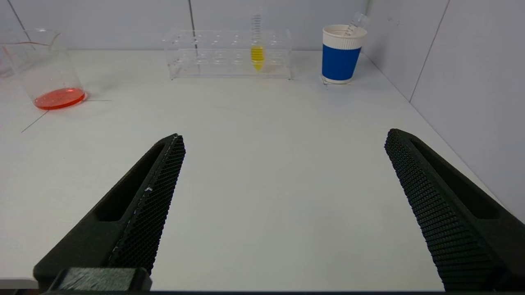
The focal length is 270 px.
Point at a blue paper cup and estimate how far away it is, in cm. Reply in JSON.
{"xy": [341, 45], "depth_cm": 45.6}
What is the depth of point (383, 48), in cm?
54.3
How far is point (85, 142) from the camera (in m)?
0.357
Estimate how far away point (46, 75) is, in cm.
39.7
